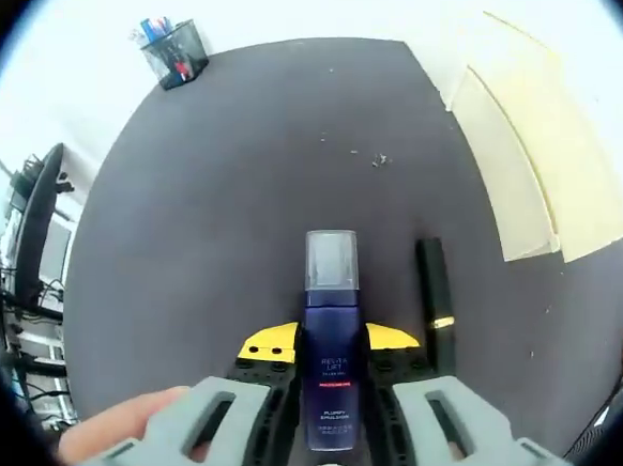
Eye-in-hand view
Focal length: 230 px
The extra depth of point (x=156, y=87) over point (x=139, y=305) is 14.3 centimeters.
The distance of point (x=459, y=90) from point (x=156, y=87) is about 47.1 centimeters.
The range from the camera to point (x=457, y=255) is 12.9 centimeters.
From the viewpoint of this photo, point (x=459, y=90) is 14.6 centimeters away.
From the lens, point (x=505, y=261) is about 12.2 centimeters away.
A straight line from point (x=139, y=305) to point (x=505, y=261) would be 28.6 centimeters long.
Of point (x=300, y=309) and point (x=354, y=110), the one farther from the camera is point (x=354, y=110).
